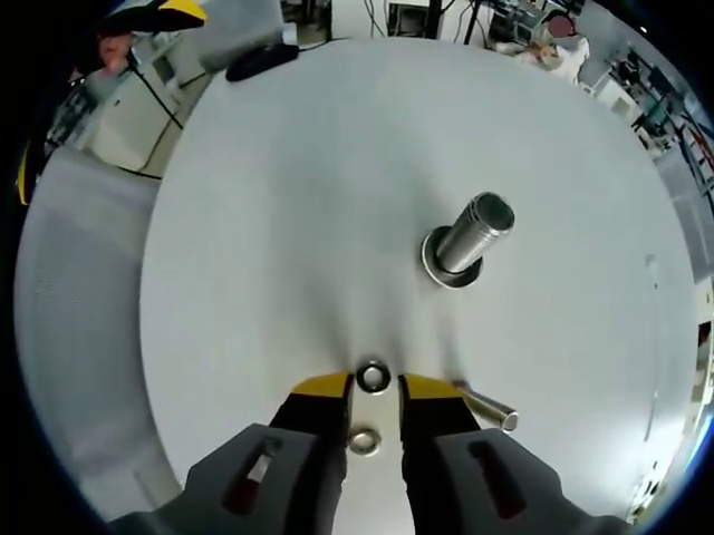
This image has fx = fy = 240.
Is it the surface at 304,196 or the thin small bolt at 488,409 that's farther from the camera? surface at 304,196
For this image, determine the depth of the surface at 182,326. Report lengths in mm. 131
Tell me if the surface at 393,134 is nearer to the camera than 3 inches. nope
